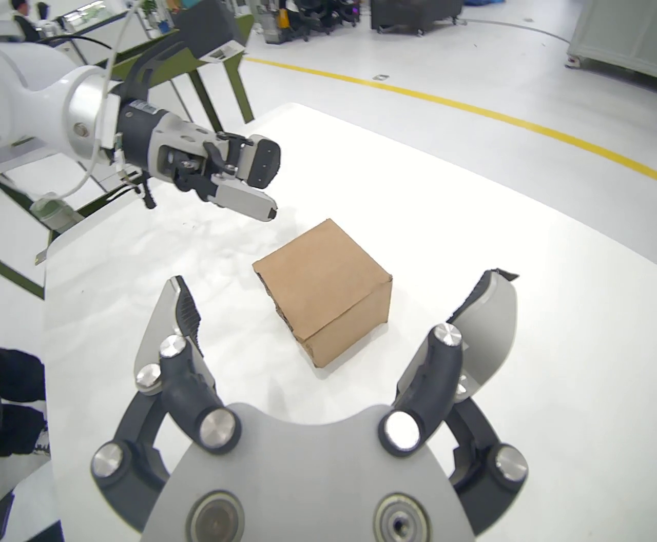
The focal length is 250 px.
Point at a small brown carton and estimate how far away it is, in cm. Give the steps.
Pixel: (327, 288)
Edge pixels: (283, 319), (369, 256)
Apparent size = √((369 − 283)² + (319 − 256)²) = 107 px
Real size ≈ 7.7 cm
Distance from the camera = focal length × real size ÷ apparent size = 250 × 7.7 ÷ 107 = 18.0 cm
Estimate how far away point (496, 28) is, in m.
2.51
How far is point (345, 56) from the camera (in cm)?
265.7
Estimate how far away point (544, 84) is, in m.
1.62
